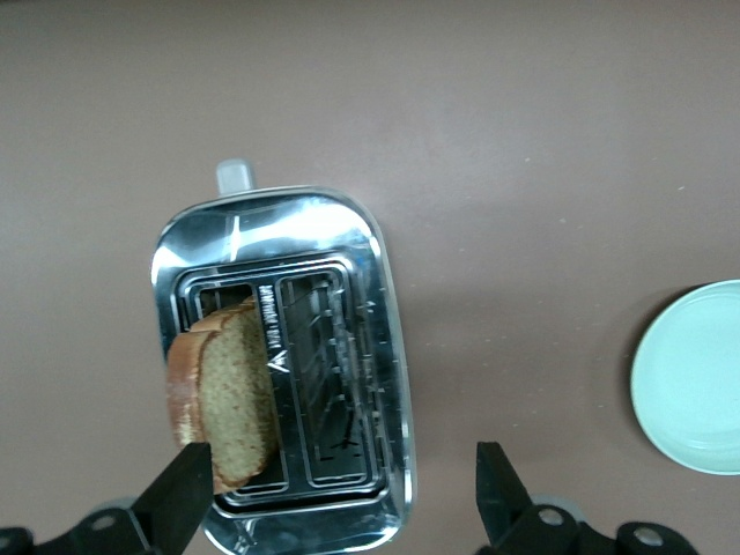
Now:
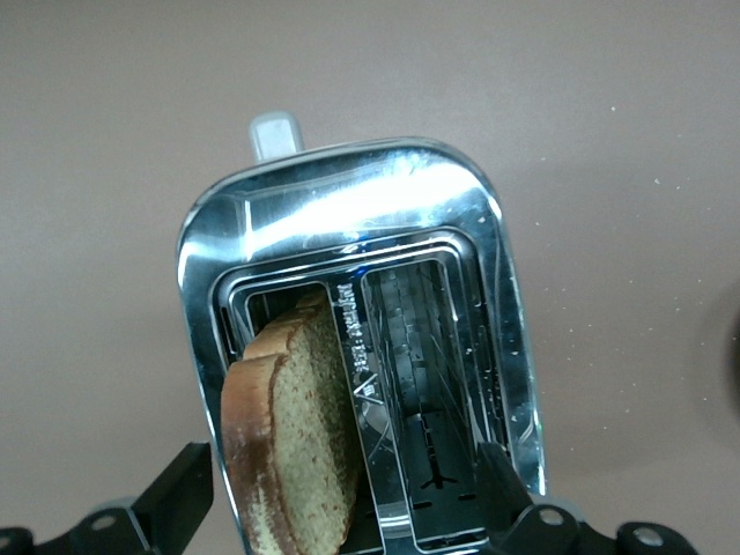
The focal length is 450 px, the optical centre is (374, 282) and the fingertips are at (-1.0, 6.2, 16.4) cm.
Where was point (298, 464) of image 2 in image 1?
[220, 406]
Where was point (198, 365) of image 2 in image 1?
[162, 337]
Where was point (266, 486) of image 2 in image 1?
[191, 412]
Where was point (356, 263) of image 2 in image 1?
[274, 271]
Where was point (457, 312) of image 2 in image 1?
[344, 311]
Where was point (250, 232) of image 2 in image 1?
[202, 246]
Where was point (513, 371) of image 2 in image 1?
[382, 356]
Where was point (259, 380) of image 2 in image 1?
[194, 344]
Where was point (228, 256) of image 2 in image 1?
[187, 261]
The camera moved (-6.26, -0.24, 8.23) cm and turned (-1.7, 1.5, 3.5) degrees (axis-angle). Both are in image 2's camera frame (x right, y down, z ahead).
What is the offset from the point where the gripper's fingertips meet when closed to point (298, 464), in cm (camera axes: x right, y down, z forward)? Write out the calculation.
Same point in image 1: (220, 406)
Lens distortion: small
Without the rotation = (220, 406) rotated by (1.7, -1.5, -3.5) degrees = (216, 402)
Shift in x = 216 - 298 = -82 px
Pixels from centre = 216 - 374 = -158 px
Depth = (focal length * move right - pixels from centre * move ahead) / shift = (450 * (-6.26) - (-158) * 8.23) / (-82) = (-2817 - (-1300.34)) / (-82) = -1516.66 / (-82) = 18.5 cm
Right of the camera = (x - centre x) * depth / focal length = (298 - 374) * 18.5 / 450 = -3.1 cm
Down from the camera = (y - centre y) * depth / focal length = (464 - 282) * 18.5 / 450 = 7.5 cm
Offset = (right, down, depth) - fingertips = (-3.1, 7.5, 18.5) - (-1.0, 6.2, 16.4) = (-2.1, 1.3, 2.1) cm
If I closed now, would that point be between the fingertips? no
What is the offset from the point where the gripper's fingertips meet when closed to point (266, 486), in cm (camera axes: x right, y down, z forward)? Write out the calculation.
Same point in image 1: (191, 412)
Lens distortion: small
Without the rotation = (191, 412) rotated by (1.7, -1.5, -3.5) degrees = (187, 410)
Shift in x = 187 - 266 = -79 px
Pixels from centre = 187 - 374 = -187 px
Depth = (focal length * move right - pixels from centre * move ahead) / shift = (450 * (-6.26) - (-187) * 8.23) / (-79) = (-2817 - (-1539.01)) / (-79) = -1277.99 / (-79) = 16.2 cm
Right of the camera = (x - centre x) * depth / focal length = (266 - 374) * 16.2 / 450 = -3.9 cm
Down from the camera = (y - centre y) * depth / focal length = (486 - 282) * 16.2 / 450 = 7.3 cm
Offset = (right, down, depth) - fingertips = (-3.9, 7.3, 16.2) - (-1.0, 6.2, 16.4) = (-2.9, 1.1, -0.2) cm
If I closed now, would that point be between the fingertips? maybe
